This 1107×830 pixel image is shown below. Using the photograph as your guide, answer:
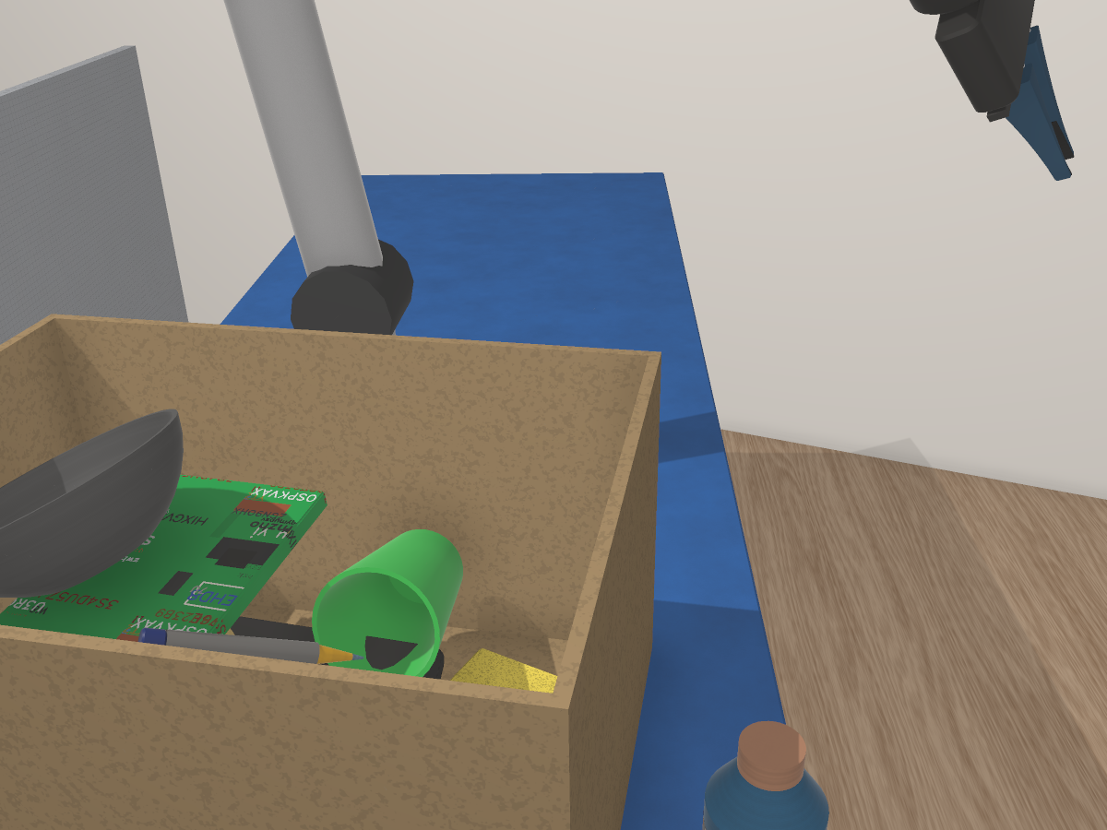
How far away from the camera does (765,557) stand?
2421 millimetres

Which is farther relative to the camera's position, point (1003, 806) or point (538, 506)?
point (1003, 806)

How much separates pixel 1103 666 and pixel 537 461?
185.1 cm

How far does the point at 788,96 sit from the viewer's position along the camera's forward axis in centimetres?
251.1

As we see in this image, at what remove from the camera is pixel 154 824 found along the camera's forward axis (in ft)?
1.40

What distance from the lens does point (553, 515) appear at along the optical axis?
674 mm

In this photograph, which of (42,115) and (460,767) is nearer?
(460,767)

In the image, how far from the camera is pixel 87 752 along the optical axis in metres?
0.41

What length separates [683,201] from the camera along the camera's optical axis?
2.73 m

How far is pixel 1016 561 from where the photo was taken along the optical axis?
7.840 ft

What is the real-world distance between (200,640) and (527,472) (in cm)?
22.3

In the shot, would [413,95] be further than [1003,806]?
Yes

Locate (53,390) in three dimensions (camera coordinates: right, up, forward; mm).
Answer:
(-326, 16, 685)

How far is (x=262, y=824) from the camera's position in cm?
41.2

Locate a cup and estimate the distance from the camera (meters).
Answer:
(392, 601), 0.683 meters

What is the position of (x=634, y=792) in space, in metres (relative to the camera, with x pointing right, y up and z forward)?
(0.046, -0.217, 0.603)

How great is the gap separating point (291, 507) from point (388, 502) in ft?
0.26

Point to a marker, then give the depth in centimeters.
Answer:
[247, 646], 54.3 centimeters

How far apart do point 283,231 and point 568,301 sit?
2255mm
